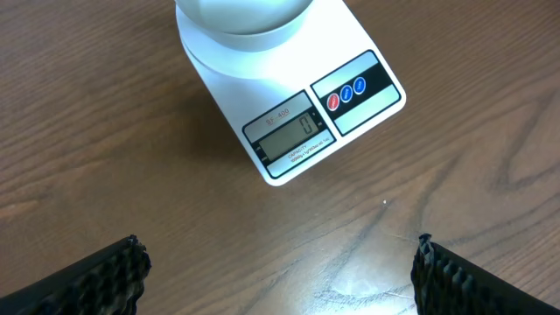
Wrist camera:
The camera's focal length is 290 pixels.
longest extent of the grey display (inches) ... 2.0
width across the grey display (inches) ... 0.8
